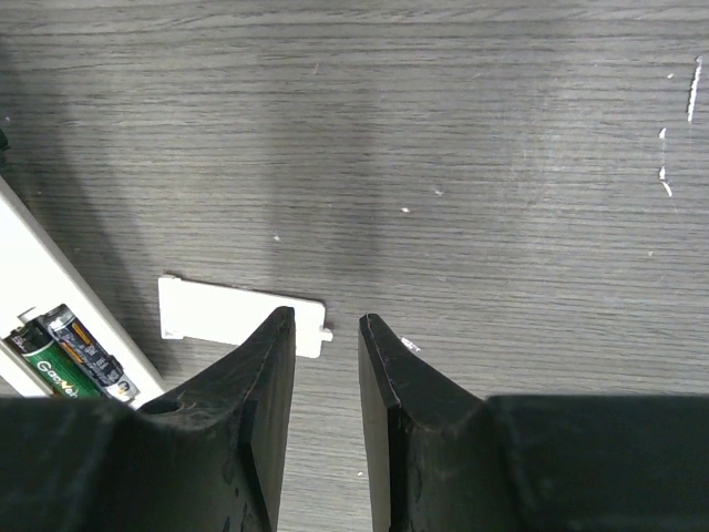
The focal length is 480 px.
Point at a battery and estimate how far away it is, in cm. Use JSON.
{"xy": [95, 360], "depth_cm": 18.5}
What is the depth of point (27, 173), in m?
0.168
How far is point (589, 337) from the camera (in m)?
0.167
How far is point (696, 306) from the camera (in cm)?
15.7
